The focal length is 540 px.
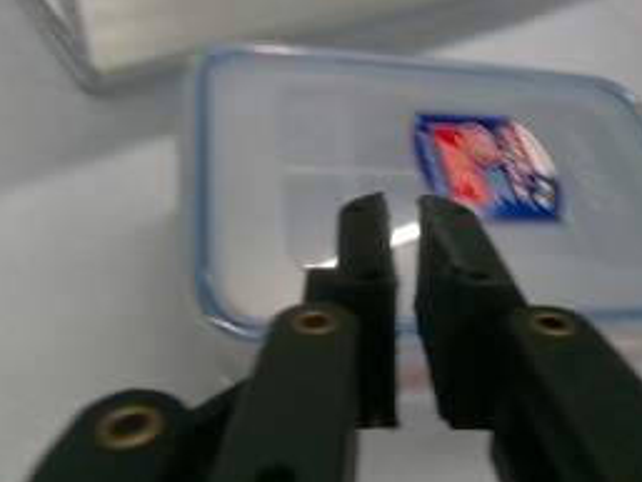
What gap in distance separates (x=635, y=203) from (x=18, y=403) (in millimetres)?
225

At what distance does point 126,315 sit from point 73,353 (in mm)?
22

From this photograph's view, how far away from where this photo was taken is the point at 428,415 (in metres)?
0.204

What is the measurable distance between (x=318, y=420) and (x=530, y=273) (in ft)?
0.403

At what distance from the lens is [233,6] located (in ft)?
1.016

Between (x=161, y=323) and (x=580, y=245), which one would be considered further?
(x=161, y=323)

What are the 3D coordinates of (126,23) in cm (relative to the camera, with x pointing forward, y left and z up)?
(28.5, 9.8, 11.0)

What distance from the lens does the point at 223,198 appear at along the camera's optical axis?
165 mm

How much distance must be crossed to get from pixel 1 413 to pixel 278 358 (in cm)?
15.4

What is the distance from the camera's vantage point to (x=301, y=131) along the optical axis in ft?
0.604

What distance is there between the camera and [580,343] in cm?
6.8

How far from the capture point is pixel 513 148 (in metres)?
0.194

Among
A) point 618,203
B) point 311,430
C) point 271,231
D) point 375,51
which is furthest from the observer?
point 375,51

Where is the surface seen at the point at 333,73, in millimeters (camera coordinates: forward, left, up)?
(202, -5, 62)

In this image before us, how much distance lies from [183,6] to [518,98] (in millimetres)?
189

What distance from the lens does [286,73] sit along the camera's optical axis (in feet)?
0.652

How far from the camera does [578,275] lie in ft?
0.544

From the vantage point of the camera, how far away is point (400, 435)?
0.198m

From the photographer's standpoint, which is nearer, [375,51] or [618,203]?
[618,203]

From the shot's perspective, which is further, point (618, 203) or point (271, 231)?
point (618, 203)

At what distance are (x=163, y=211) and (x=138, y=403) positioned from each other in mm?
181

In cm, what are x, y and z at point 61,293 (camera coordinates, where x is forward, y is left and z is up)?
(20.8, 9.6, -2.0)

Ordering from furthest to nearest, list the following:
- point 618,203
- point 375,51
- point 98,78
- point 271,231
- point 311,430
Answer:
point 375,51, point 98,78, point 618,203, point 271,231, point 311,430
